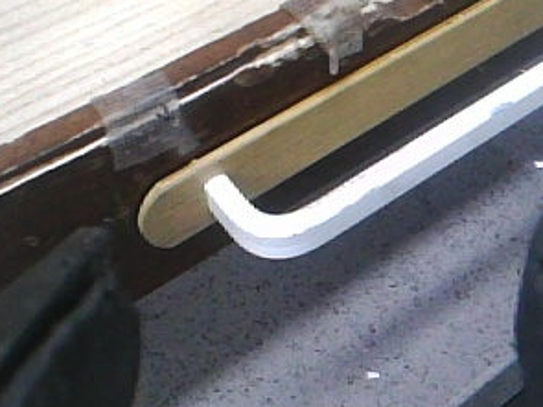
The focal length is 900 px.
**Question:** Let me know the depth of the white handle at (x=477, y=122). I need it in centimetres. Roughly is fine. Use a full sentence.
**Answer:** The range from the camera to the white handle at (x=477, y=122) is 26 centimetres.

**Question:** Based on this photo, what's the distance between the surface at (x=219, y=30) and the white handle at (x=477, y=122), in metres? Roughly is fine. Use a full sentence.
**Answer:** Taking depth into account, the surface at (x=219, y=30) and the white handle at (x=477, y=122) are 0.12 metres apart.

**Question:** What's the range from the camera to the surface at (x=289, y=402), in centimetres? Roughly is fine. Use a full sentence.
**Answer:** Measured from the camera, the surface at (x=289, y=402) is 38 centimetres away.

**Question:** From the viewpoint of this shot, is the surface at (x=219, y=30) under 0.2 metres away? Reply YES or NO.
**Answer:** NO

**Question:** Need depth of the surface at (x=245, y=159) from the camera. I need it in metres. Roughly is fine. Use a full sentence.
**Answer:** The estimated depth of the surface at (x=245, y=159) from the camera is 0.25 metres.

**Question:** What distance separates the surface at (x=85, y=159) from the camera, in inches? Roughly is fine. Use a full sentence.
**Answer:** In this image, the depth of the surface at (x=85, y=159) is roughly 9 inches.

